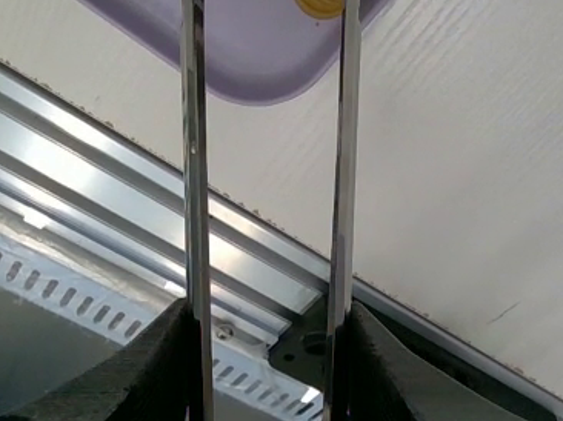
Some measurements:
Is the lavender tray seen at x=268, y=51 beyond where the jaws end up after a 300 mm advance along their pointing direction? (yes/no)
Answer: No.
